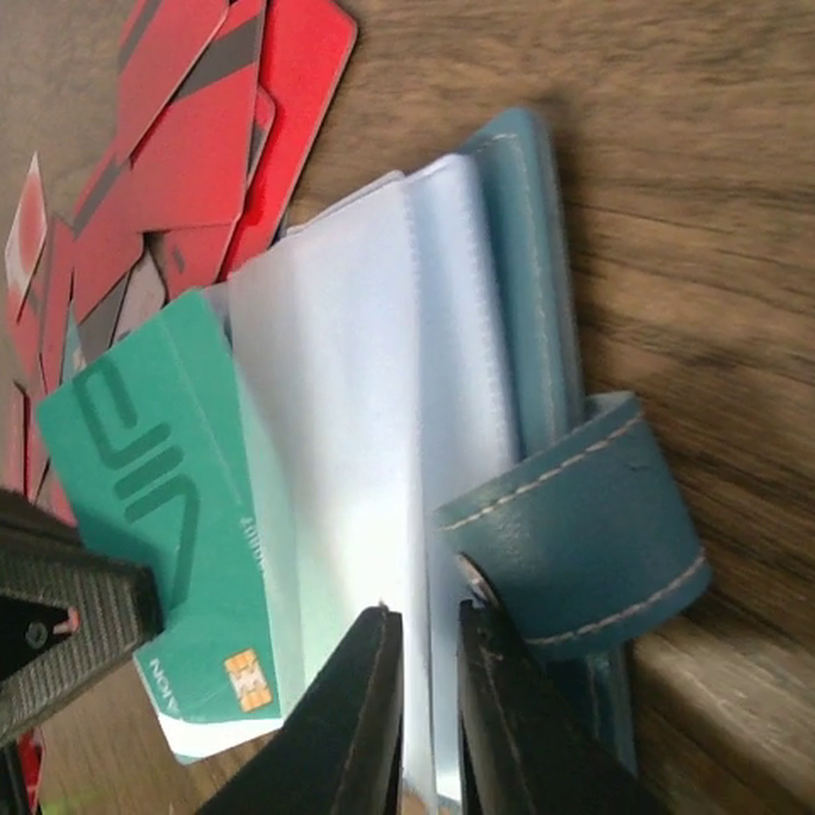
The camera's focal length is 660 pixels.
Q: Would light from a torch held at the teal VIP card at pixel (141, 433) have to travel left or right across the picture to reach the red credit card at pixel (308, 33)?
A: right
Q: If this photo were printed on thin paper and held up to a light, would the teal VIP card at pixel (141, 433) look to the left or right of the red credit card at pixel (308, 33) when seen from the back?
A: right
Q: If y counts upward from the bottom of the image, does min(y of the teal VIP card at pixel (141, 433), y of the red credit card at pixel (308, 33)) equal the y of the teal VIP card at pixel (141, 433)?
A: yes
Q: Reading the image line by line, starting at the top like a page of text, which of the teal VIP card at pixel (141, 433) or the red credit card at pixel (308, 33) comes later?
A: the teal VIP card
